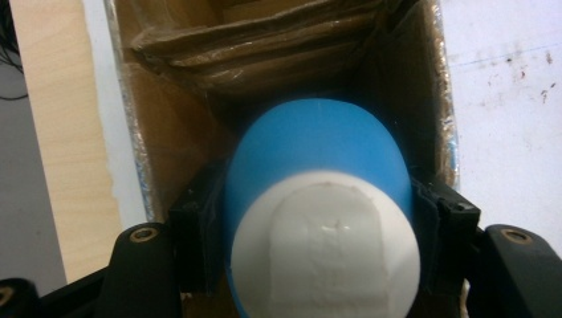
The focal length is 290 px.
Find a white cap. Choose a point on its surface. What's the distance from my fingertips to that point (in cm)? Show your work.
Where the fingertips would meet: pixel (306, 178), depth ≈ 11.4 cm
White cap: pixel (326, 255), depth ≈ 5.7 cm
Forward = object depth - fingertip depth = 5.7 - 11.4 = -5.7 cm
Right of the fingertips ≈ -0.1 cm
Down from the fingertips ≈ 1.2 cm
Distance = √(forward² + right² + down²) = √((-5.7)² + (-0.1)² + 1.2²) = 5.8 cm
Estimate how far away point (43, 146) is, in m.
0.300
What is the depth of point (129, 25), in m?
0.104
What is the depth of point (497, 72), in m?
0.245
